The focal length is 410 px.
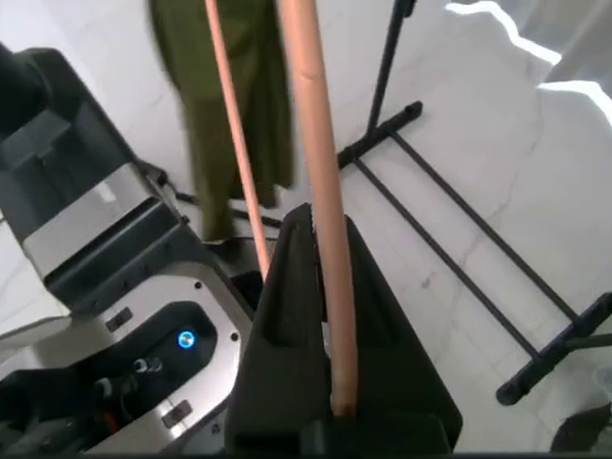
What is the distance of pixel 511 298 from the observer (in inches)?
42.51

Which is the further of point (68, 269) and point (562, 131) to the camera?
point (562, 131)

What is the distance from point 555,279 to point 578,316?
4.01 inches

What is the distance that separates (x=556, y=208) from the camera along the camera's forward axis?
1.174 metres

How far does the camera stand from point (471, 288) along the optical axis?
108.2cm

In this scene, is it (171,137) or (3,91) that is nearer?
(3,91)

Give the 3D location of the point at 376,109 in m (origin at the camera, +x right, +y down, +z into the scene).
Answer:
(0.178, -0.308, 1.073)

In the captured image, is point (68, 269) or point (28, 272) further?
point (28, 272)

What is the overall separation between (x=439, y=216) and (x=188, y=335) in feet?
2.998

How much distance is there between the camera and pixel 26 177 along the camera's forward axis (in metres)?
0.424

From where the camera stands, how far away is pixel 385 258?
1.116 m

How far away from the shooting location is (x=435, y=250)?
1.118 metres

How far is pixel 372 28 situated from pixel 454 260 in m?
0.820

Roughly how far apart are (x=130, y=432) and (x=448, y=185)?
1049mm

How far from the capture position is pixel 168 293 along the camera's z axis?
1.274ft

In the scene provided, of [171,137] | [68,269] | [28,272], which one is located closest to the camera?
[68,269]

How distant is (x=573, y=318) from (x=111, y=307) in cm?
108.4

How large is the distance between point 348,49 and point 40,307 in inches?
46.92

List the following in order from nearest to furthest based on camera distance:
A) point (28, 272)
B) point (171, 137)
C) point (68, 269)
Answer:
point (68, 269) → point (28, 272) → point (171, 137)

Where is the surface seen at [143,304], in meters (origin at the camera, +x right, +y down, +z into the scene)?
(-0.156, 0.072, 0.388)

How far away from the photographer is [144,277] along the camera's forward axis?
41.2 cm

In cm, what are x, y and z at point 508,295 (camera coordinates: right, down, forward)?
(51.1, 16.7, 108.4)

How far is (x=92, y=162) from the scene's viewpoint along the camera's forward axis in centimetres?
42.5
